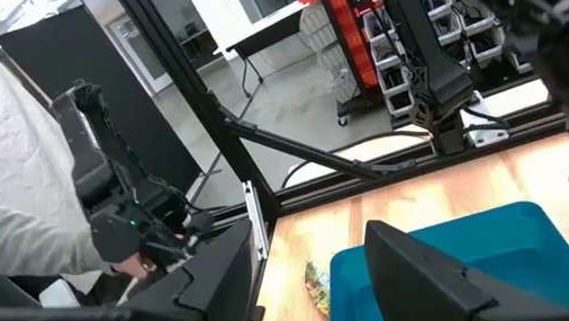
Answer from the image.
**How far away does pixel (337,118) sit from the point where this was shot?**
116.0 inches

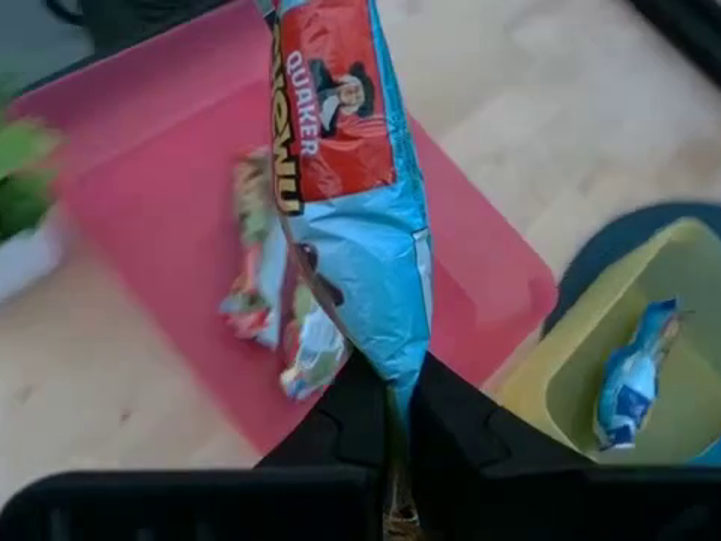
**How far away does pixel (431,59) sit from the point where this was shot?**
15.6 inches

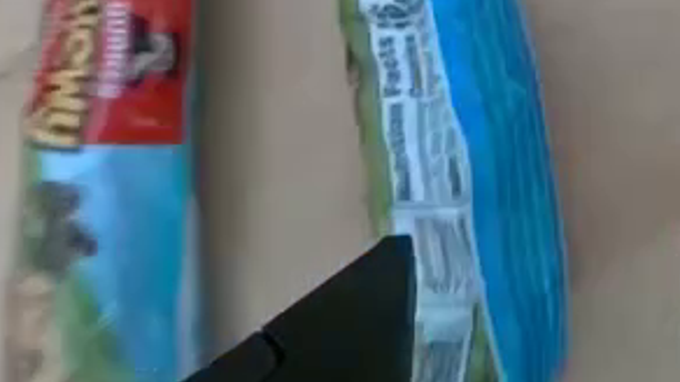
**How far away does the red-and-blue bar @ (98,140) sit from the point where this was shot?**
5.3 inches

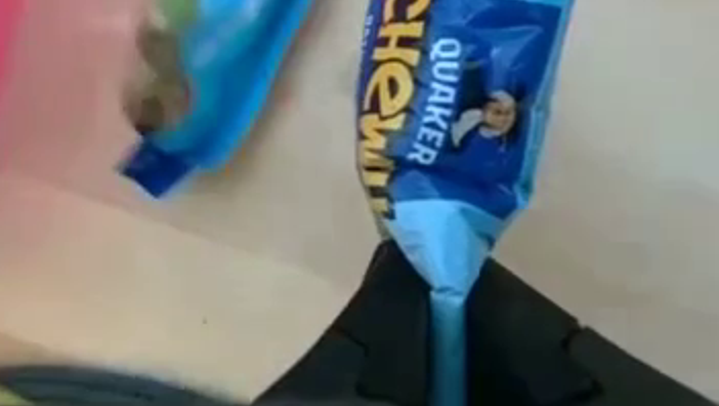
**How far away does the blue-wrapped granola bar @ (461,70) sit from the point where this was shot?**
3.4 inches

